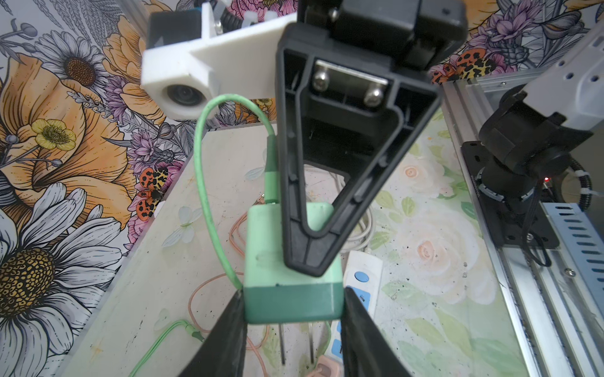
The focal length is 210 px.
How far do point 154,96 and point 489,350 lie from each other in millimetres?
417

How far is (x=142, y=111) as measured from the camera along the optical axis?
0.582 m

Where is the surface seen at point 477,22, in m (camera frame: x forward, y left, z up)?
(0.451, -0.390, 0.316)

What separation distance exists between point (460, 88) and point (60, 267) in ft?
3.151

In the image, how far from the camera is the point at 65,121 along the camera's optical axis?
1.424ft

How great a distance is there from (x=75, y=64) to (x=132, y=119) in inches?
5.54

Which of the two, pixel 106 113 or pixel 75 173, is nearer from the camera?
pixel 75 173

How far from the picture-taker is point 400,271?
330mm

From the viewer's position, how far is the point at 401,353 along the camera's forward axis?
276 mm

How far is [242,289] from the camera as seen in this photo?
0.298 feet

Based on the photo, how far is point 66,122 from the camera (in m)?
0.435

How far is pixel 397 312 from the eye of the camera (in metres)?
0.302

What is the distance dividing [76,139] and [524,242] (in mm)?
816

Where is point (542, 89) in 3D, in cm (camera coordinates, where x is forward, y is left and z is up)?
(24.2, -28.3, 9.8)

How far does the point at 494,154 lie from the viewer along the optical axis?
11.34 inches

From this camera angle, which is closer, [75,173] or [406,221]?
[406,221]

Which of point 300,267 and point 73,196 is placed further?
point 73,196

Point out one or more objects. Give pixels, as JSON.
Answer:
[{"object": "green plug", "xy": [277, 235]}]
